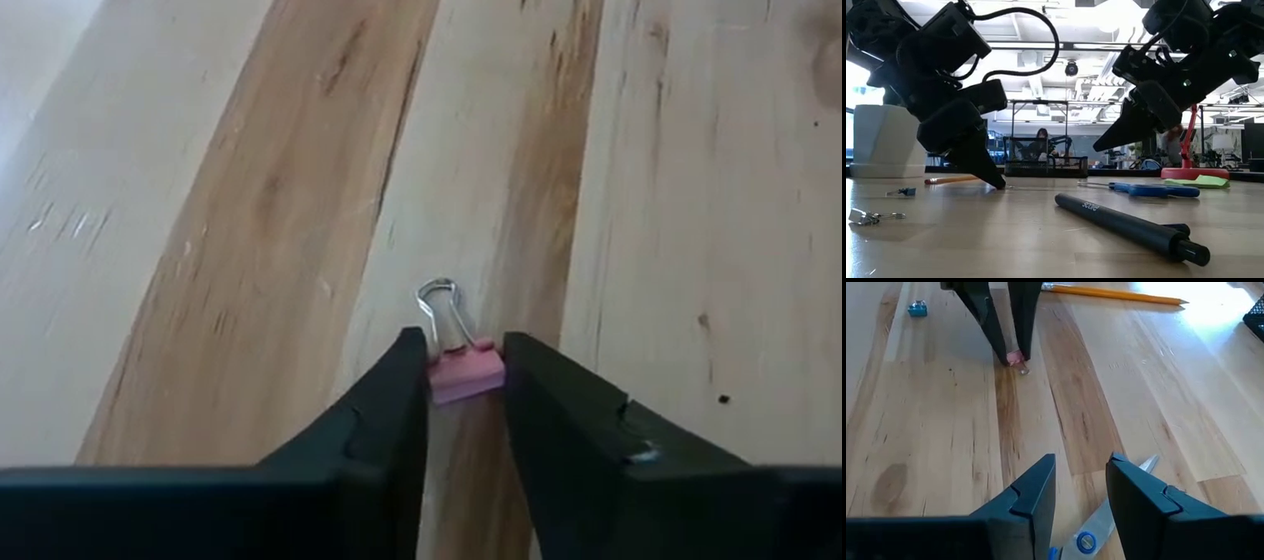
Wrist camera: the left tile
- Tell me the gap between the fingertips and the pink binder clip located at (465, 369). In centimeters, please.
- 0.4 centimeters
